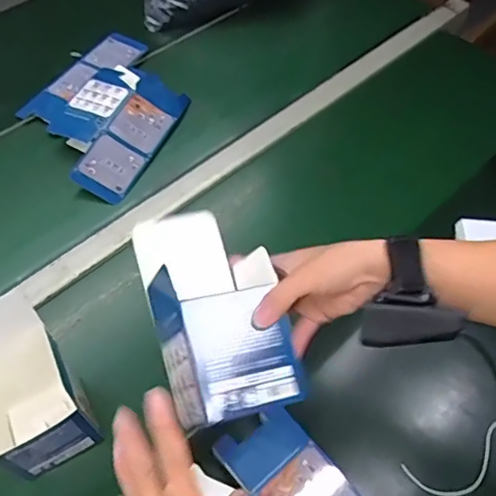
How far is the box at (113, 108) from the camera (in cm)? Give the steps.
Edge pixels: (87, 191), (185, 94)
Real size ≈ 21.5 cm
Size in the image = √((185 - 87)² + (191 - 94)²) = 138 px
Focal length ≈ 520 px
Distance = focal length · real size / size in the image = 520 · 21.5 / 138 = 81.0 cm
